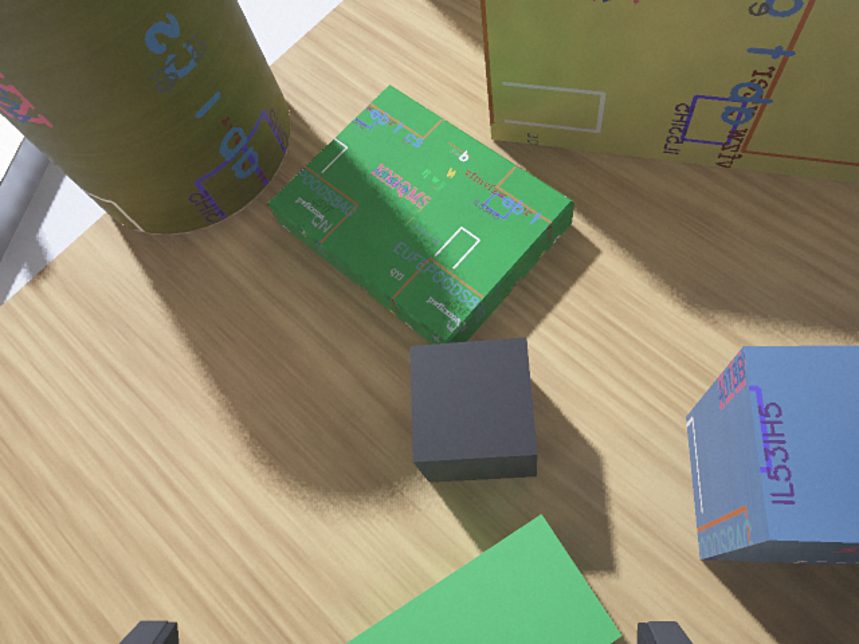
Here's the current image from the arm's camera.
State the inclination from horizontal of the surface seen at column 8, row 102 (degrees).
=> 90°.
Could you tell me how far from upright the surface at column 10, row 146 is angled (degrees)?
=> 89°.
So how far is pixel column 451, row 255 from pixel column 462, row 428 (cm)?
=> 5.7 cm.
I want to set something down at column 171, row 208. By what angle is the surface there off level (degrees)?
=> 90°.
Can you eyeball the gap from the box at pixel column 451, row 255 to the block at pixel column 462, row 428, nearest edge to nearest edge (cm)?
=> 0.6 cm.
